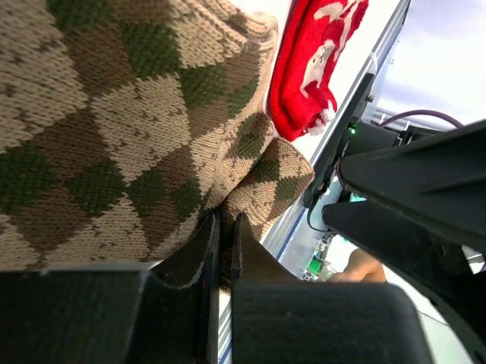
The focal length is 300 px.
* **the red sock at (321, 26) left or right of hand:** right
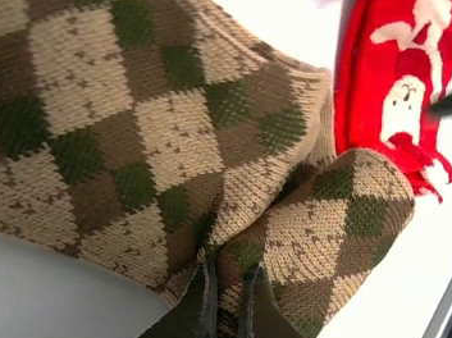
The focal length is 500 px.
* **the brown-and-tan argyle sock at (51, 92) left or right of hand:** left
